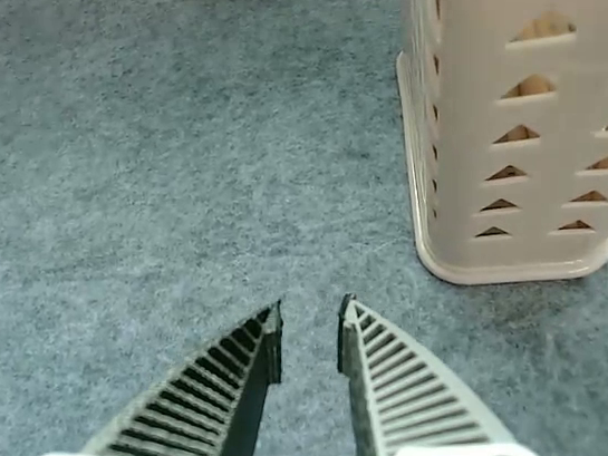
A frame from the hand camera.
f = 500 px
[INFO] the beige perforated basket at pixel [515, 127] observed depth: 0.128 m
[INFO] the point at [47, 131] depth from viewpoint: 0.290 m
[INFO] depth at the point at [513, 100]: 0.120 m
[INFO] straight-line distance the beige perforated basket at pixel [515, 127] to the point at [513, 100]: 0.010 m
